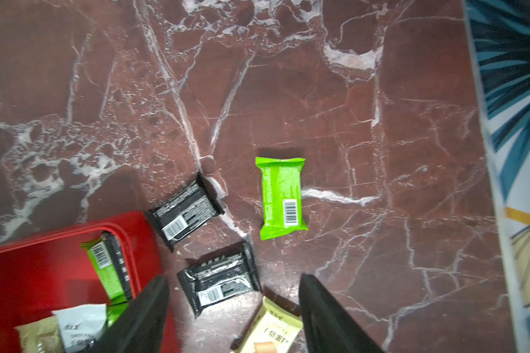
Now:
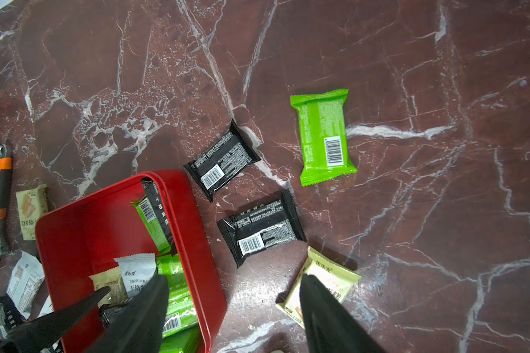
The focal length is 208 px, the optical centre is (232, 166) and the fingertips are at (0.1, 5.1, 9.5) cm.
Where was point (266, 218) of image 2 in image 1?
[227, 270]
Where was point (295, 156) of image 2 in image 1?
[256, 211]
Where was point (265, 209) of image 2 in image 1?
[226, 262]
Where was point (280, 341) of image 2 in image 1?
out of view
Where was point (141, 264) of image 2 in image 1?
[87, 316]
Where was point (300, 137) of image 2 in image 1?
[263, 195]
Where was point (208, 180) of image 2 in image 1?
[171, 231]
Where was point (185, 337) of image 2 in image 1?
out of view
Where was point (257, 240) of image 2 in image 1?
[216, 292]
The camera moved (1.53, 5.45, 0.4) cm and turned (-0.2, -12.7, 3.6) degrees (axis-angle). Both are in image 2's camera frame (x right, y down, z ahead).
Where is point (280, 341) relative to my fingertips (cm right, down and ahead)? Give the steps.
Match in image 1: out of view, so can't triangulate
Depth by eye ~ 23.5 cm
Right of the camera ~ 5.5 cm
Down from the camera ~ 18.5 cm
From the fingertips = (right, down, depth) - fingertips = (5.5, 18.5, 23.5) - (0.1, 5.1, 9.5) = (5.4, 13.4, 14.0) cm
Would closing now pinch that exact spot? no
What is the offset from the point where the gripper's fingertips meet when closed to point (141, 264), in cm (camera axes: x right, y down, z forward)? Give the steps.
Match in image 1: (87, 316)
Lens distortion: small
Corrected for the turn = (87, 316) rotated by (0.2, 12.7, -3.6) degrees = (156, 305)
Parallax in y = 305 - 264 = 41 px
Pixels from centre = 305 - 166 = 139 px
Depth = (focal length * move down - pixels from centre * move ahead) / parallax = (208 * 5.45 - 139 * 0.4) / 41 = (1133.6 - 55.6) / 41 = 1078 / 41 = 26.3 cm
Right of the camera ~ -11.5 cm
Down from the camera ~ 11.6 cm
From the fingertips = (right, down, depth) - fingertips = (-11.5, 11.6, 26.3) - (0.1, 5.1, 9.5) = (-11.6, 6.5, 16.8) cm
Would closing now pinch that exact spot? no
